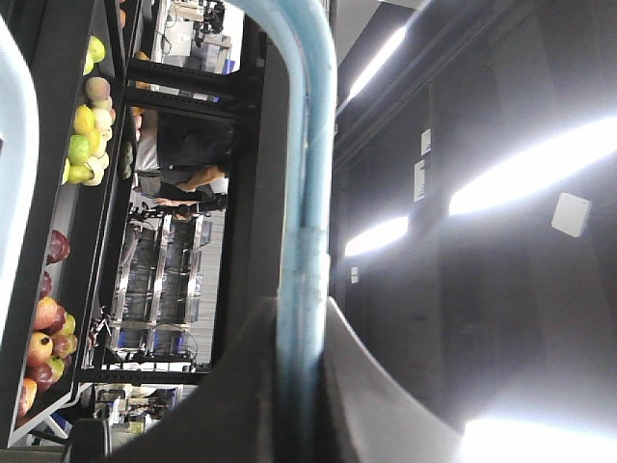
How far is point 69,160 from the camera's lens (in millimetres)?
1227

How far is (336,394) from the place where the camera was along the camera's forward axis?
0.08 meters

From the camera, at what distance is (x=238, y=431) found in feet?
0.21

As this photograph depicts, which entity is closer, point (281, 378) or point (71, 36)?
point (281, 378)

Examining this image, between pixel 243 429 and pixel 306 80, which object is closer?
pixel 243 429

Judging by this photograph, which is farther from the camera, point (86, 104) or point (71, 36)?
point (86, 104)

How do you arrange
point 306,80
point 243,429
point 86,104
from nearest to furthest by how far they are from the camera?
point 243,429 < point 306,80 < point 86,104

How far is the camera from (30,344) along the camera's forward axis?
3.327 feet

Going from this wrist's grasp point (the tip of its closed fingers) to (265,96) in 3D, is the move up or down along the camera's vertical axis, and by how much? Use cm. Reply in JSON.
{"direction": "up", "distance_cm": 40.9}

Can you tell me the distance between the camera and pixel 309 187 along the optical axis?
0.317ft

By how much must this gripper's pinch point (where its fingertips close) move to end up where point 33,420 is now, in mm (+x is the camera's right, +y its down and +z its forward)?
(-560, 414, 897)

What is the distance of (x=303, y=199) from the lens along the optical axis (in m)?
0.10

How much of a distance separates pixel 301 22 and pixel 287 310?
0.06 metres

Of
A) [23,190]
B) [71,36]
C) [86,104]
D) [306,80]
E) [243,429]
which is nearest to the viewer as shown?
[243,429]

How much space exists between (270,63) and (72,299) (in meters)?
0.98

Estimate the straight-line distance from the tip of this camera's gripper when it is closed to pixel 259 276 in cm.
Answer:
137.9

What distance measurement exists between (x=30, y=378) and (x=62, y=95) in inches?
24.42

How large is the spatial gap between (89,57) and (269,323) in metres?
1.20

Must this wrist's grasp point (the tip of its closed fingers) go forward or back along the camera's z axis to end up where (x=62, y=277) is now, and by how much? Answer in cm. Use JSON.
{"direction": "forward", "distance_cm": 132.2}

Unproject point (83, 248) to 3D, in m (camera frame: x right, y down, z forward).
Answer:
(-0.680, 0.120, 1.522)

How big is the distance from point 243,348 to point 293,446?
0.81 inches

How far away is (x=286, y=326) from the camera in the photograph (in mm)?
101

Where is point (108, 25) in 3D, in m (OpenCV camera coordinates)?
(-0.571, -0.557, 1.449)

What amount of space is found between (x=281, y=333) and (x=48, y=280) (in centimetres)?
103.8

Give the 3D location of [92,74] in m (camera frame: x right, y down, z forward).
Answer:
(-0.628, -0.415, 1.468)

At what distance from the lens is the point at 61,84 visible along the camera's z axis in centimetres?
105.0

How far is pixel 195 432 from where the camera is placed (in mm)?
65
